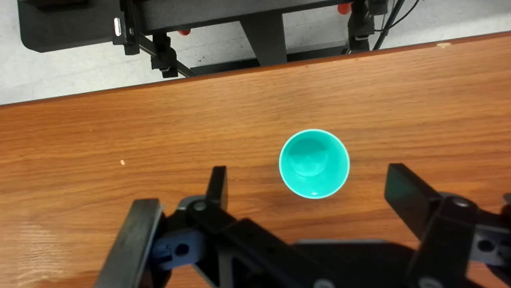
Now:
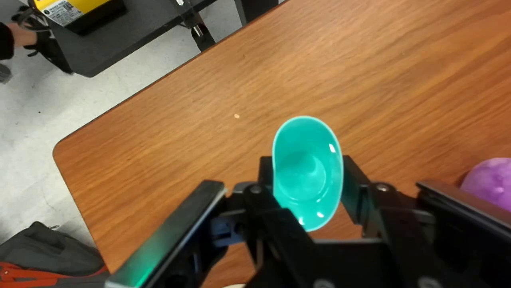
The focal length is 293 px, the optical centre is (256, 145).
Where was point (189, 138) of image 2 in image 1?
[76, 162]
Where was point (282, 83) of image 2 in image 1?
[172, 153]
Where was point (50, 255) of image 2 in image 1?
hidden
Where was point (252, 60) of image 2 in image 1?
[156, 119]
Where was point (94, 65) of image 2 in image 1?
[43, 45]
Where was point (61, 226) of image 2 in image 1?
hidden
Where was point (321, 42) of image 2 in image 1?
[221, 132]
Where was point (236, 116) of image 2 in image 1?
[122, 162]
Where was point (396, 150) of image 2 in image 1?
hidden
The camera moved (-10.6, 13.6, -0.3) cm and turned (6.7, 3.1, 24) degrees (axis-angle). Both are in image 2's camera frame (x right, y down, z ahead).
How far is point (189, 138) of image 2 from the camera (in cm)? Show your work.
In image 1: (76, 162)
Lens distortion: small
Without the rotation = (76, 162) rotated by (-6.7, -3.1, -24) degrees = (80, 277)
Disparity in y = 277 - 138 = 139 px
Pixels from centre = 277 - 145 = 132 px
Depth = (focal length · move down - pixels from centre · move ahead) / disparity = (293 · 13.6 - 132 · (-0.3)) / 139 = (3984.8 - (-39.6)) / 139 = 4024.4 / 139 = 29.0 cm
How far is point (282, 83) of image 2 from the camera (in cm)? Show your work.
In image 1: (172, 153)
Lens distortion: small
Without the rotation = (172, 153) rotated by (-6.7, -3.1, -24) degrees = (172, 225)
Disparity in y = 225 - 83 = 142 px
Pixels from centre = 225 - 145 = 80 px
Depth = (focal length · move down - pixels from centre · move ahead) / disparity = (293 · 13.6 - 80 · (-0.3)) / 142 = (3984.8 - (-24)) / 142 = 4008.8 / 142 = 28.2 cm
